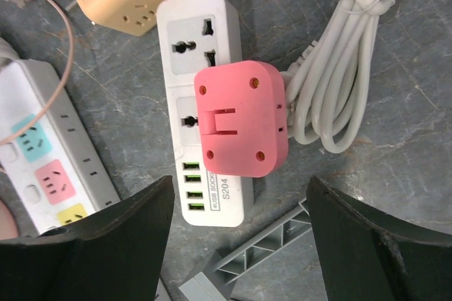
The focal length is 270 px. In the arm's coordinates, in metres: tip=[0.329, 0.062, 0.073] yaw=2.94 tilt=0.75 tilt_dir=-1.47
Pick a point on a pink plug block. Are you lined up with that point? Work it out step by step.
Pink plug block: at (239, 87)
Spot straight below the gripper: (244, 176)
Gap right in the picture ≈ -0.003 m
Gap up in the picture ≈ 0.050 m
Picture right, in the arm's axes = (cos(yaw), sin(yaw)) = (cos(2.94), sin(2.94)) = (-0.980, 0.200)
Picture up, in the arm's axes = (-sin(yaw), cos(yaw)) = (-0.200, -0.980)
Move = gap right * picture right + gap up * picture up = -0.003 * (-0.980, 0.200) + 0.050 * (-0.200, -0.980) = (-0.007, -0.050) m
Target = tip + move = (0.329, 0.062) + (-0.007, -0.050) = (0.322, 0.012) m
Distance to move = sqrt((-0.007)^2 + (-0.050)^2) = 0.050 m
Lined up (within 0.02 m)? 0.050 >= 0.02, so no
